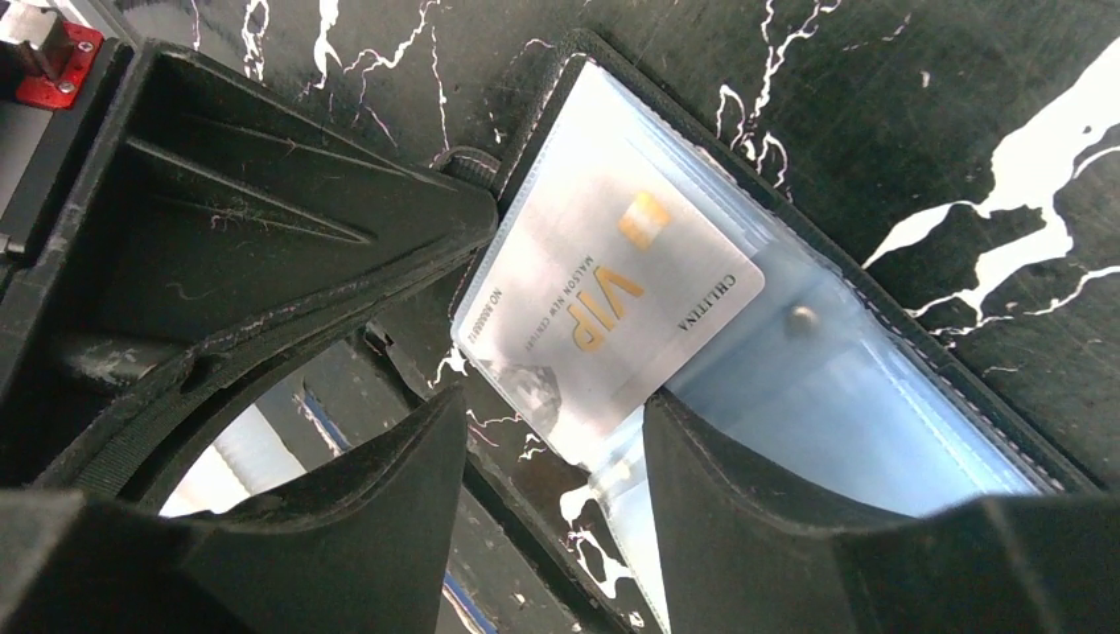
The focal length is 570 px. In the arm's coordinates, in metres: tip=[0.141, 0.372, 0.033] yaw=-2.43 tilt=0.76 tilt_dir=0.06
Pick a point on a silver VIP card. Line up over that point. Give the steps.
Silver VIP card: pixel (616, 280)
Going straight down, the gripper lands at: (570, 384)
Error right in the image ≈ 0.013 m
Error up in the image ≈ 0.031 m
Image right, in the arm's axes = (cos(yaw), sin(yaw)) = (cos(-2.43), sin(-2.43)) = (-0.757, -0.653)
Image up, in the arm's axes = (-sin(yaw), cos(yaw)) = (0.653, -0.757)
Move = error right * image right + error up * image up = 0.013 * (-0.757, -0.653) + 0.031 * (0.653, -0.757) = (0.010, -0.032) m
Goal = tip + move = (0.141, 0.372) + (0.010, -0.032) = (0.151, 0.340) m
Length of the move = sqrt(0.010^2 + (-0.032)^2) = 0.034 m
Lined up before moving (within 0.02 m)? 0.034 >= 0.02, so no
